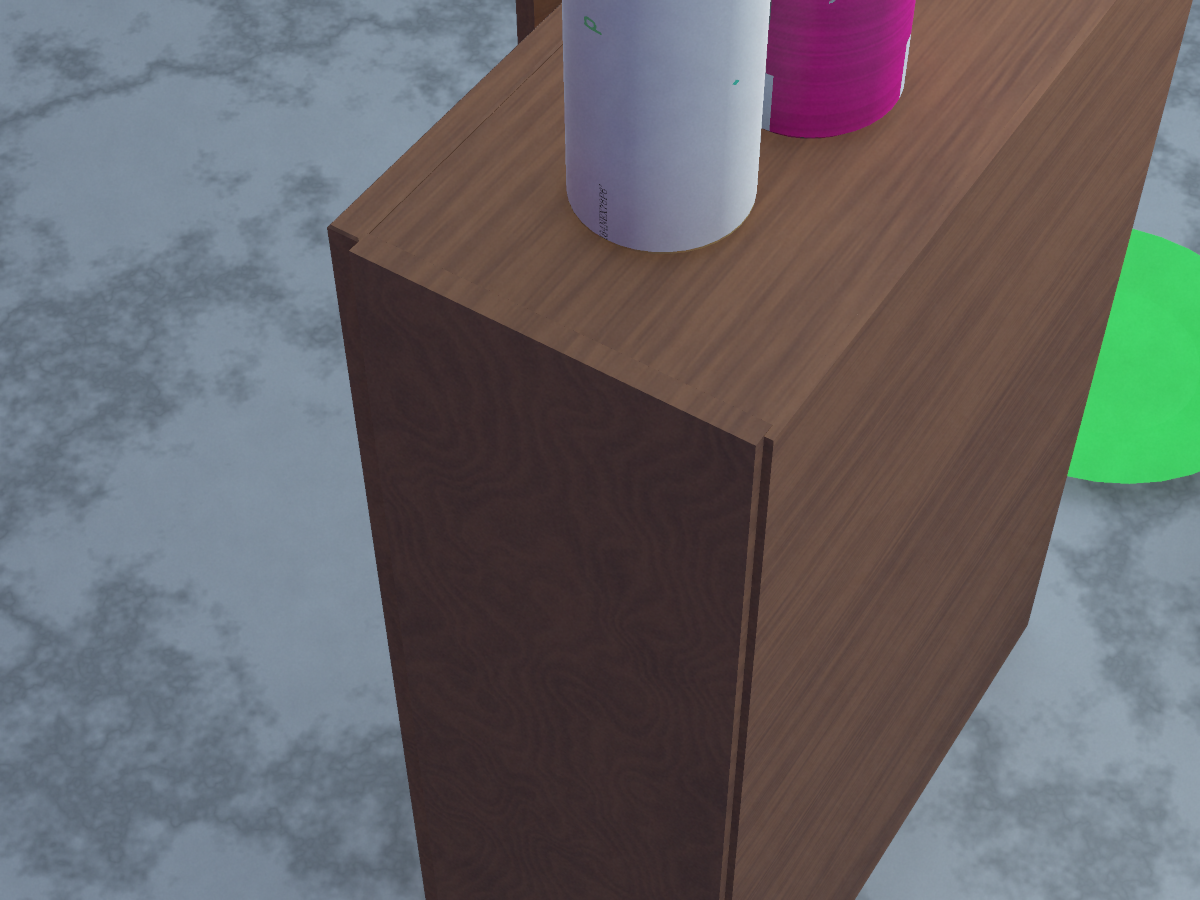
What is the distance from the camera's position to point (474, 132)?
2.457 feet

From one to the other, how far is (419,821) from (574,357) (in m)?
0.418

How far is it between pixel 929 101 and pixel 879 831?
50.6 cm

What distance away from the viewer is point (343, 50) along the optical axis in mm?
1637

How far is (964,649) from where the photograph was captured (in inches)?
44.18

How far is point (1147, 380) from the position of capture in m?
1.404

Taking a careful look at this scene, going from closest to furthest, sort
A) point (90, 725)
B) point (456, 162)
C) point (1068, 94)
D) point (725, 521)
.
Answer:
1. point (725, 521)
2. point (456, 162)
3. point (1068, 94)
4. point (90, 725)

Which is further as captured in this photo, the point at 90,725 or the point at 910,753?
the point at 90,725

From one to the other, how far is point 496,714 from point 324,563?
17.75 inches

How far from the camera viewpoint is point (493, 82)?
76.6cm

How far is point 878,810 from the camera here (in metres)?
1.105

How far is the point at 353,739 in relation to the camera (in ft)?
4.040

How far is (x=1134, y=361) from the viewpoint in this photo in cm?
141.6

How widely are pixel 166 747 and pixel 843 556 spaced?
1.869 feet

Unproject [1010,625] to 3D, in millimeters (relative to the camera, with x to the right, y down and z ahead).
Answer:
(241, 103, 1223)

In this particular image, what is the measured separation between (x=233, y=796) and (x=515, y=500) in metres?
0.517

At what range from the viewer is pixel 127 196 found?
1531 mm

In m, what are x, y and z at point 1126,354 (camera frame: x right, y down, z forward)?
(0.359, -0.065, 1.420)

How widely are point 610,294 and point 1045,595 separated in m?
0.674

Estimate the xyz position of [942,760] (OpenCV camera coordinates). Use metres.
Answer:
(0.201, 0.182, 1.220)

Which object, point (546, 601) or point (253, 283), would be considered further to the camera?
point (253, 283)

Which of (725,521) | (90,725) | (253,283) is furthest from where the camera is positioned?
(253,283)
